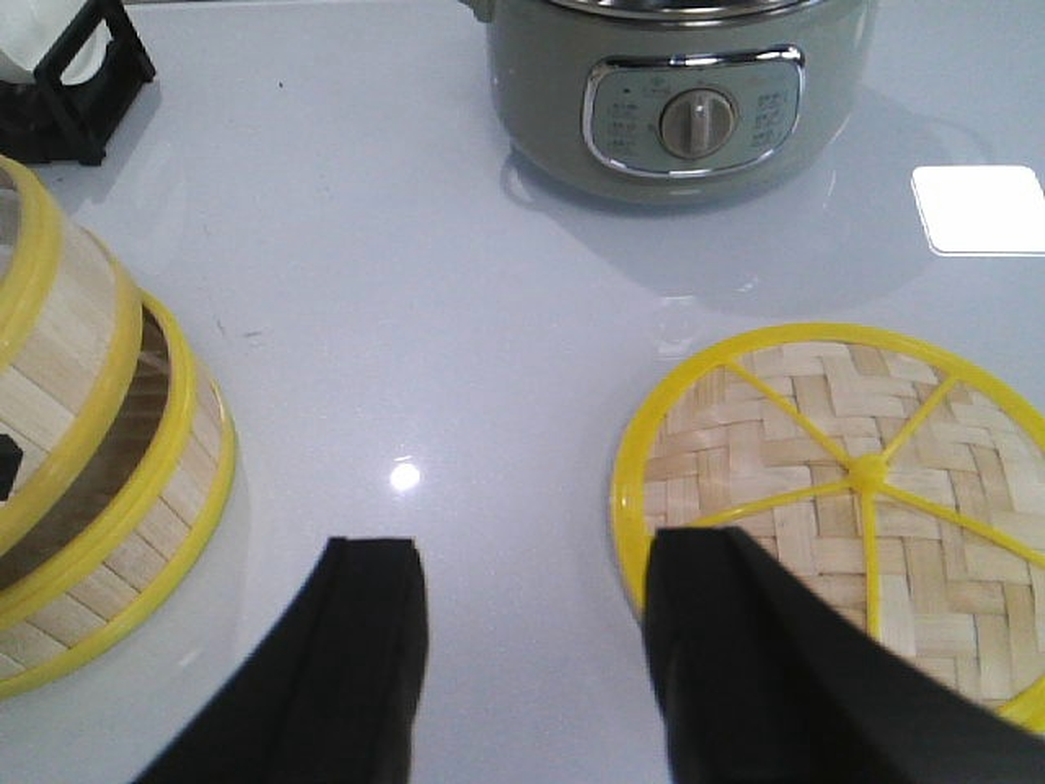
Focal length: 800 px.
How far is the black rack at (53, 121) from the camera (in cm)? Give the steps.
Physical size ~ 7.7 cm
Edges: (43, 58), (112, 132)
Apparent size = sqrt((112 - 43)**2 + (132 - 58)**2) = 101 px
Distance = focal length * physical size / apparent size = 800 * 7.7 / 101 = 61.0 cm
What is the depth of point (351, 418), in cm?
45.2
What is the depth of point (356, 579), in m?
0.097
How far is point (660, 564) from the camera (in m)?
0.101
